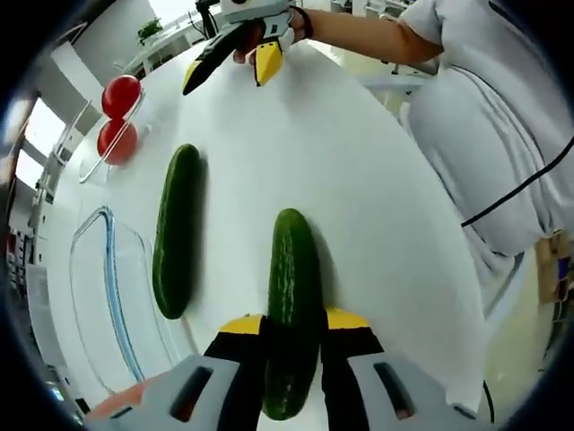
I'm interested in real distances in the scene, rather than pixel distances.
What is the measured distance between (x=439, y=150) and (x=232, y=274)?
0.911 feet

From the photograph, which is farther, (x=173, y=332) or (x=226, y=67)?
(x=226, y=67)

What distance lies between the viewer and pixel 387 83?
311mm

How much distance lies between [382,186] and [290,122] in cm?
11.1

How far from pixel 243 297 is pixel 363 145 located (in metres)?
0.168

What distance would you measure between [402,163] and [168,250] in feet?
0.703

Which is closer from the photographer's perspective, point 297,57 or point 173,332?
point 173,332

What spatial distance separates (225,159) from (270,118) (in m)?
0.066

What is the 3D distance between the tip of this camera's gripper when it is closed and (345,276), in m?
0.042

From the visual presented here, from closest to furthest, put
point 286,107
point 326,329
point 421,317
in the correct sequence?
1. point 326,329
2. point 421,317
3. point 286,107

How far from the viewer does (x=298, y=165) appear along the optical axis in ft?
0.528

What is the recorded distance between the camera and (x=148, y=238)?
15.8 centimetres

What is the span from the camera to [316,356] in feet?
0.284

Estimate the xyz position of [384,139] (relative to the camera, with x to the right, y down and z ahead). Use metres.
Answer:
(0.091, -0.078, 0.161)

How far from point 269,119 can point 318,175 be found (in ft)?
0.287

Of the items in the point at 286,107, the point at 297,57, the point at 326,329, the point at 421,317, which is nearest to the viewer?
the point at 326,329

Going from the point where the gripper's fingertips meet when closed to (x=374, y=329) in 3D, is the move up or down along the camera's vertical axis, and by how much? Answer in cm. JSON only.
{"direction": "down", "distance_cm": 3.4}

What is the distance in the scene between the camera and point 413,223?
13.5 cm

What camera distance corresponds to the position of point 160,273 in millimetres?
114

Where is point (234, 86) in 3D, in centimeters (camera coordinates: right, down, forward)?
(-8.4, -18.8, 21.5)

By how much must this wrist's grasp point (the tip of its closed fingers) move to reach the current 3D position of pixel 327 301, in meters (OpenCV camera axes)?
(0.028, 0.010, 0.002)

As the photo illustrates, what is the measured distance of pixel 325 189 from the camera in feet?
0.498

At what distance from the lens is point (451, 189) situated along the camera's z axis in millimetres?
182

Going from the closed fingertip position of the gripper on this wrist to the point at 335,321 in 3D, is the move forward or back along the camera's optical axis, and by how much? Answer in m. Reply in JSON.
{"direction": "back", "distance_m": 0.038}

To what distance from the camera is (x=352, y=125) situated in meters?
0.170

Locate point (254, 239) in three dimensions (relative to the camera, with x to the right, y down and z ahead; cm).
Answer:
(-3.0, 1.7, 14.6)

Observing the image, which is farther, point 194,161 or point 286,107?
point 286,107
